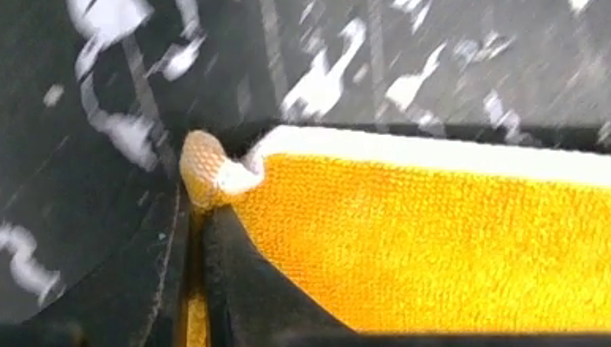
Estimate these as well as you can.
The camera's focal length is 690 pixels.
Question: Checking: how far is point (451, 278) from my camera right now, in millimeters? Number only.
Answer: 156

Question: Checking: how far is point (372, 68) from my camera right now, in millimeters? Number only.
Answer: 145

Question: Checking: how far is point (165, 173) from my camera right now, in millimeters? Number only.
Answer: 148

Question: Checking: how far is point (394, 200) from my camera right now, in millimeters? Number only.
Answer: 150

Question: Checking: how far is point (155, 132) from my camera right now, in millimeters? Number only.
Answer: 144

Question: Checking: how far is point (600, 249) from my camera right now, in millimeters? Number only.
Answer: 156

